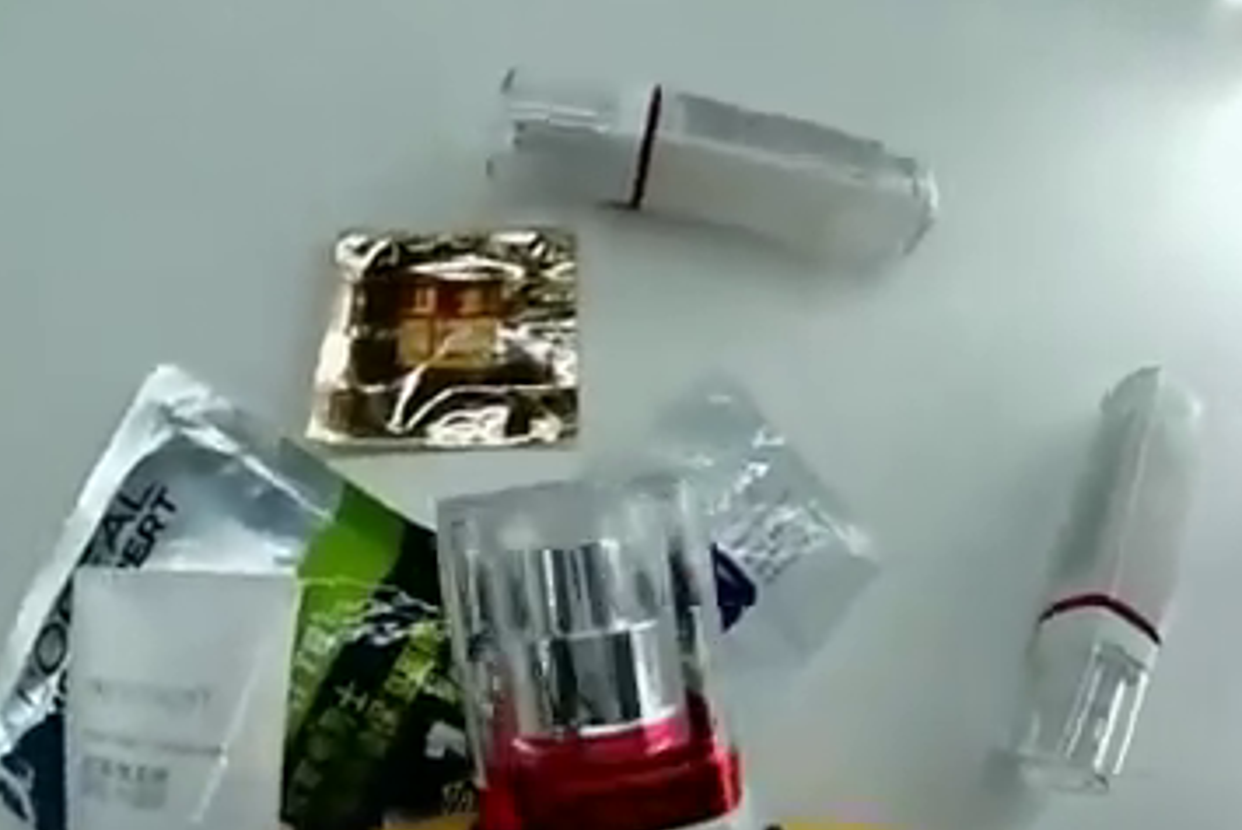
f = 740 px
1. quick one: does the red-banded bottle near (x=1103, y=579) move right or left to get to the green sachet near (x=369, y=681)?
left
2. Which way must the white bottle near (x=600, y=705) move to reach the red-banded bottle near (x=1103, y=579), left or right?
right
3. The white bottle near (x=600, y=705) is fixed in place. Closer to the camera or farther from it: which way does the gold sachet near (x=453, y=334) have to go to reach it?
closer
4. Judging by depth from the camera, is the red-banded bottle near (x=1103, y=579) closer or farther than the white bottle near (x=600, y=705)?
farther
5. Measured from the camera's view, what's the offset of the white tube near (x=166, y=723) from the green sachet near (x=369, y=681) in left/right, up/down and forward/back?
0.041 meters left / 0.008 meters down / 0.020 meters back
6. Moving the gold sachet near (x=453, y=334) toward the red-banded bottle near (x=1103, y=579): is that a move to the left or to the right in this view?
right
